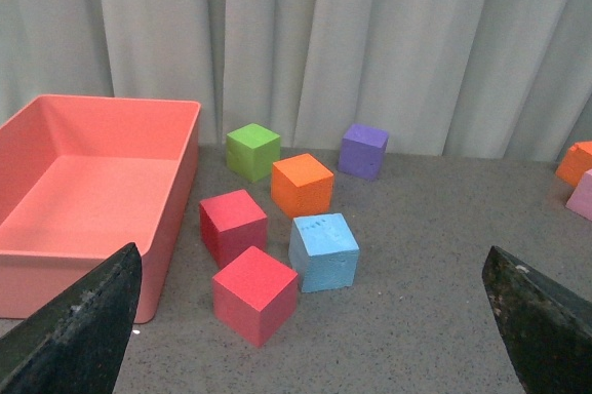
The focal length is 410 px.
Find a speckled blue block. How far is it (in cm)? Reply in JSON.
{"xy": [323, 252], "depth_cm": 42.0}
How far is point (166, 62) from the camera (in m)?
0.65
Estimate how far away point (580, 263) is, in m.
0.52
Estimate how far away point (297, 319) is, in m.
0.42
